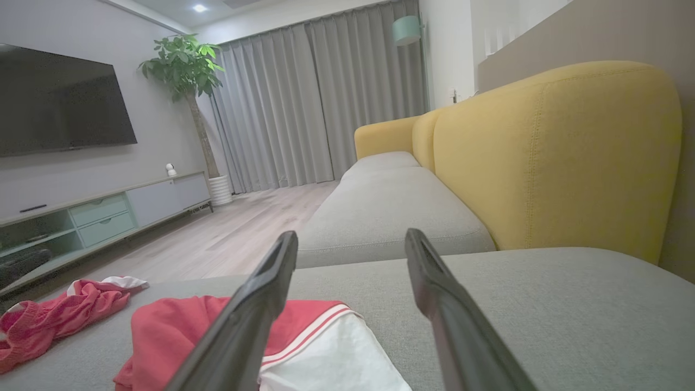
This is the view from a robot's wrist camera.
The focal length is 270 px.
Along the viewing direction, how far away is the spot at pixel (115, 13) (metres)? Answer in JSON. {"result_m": 2.45}
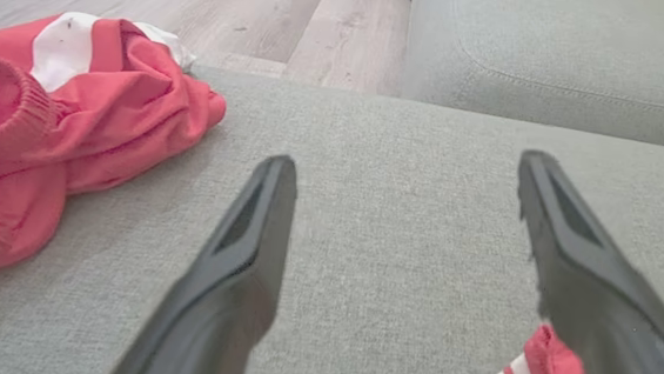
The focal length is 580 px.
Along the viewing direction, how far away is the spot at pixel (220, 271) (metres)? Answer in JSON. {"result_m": 0.08}
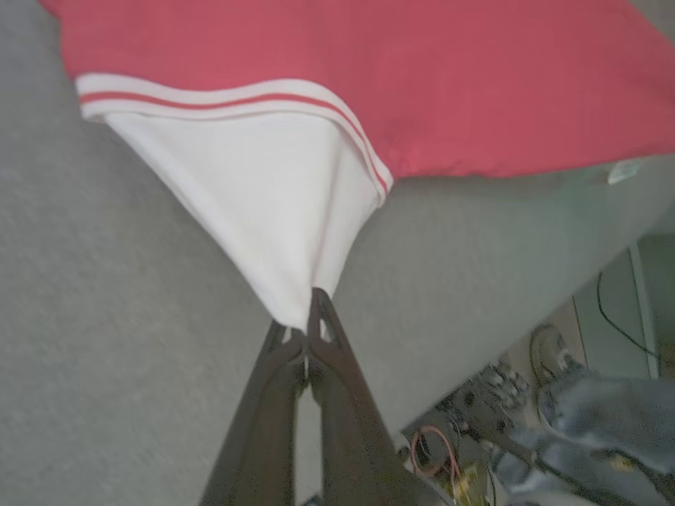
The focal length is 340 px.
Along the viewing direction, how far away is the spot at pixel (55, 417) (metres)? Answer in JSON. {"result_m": 0.14}
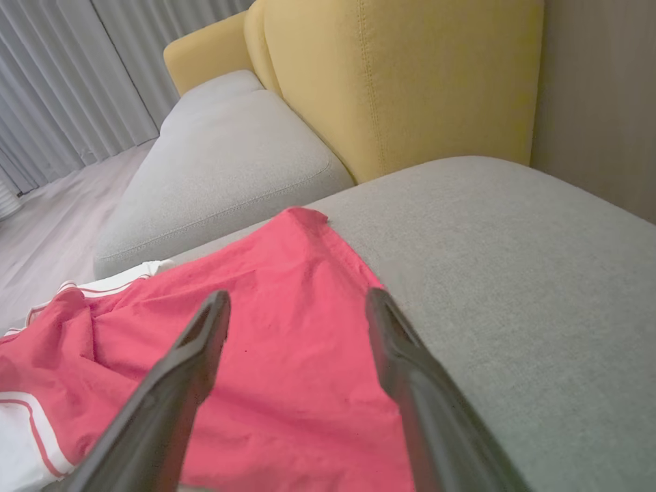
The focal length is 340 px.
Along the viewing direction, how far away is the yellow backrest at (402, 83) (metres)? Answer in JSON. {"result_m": 0.53}
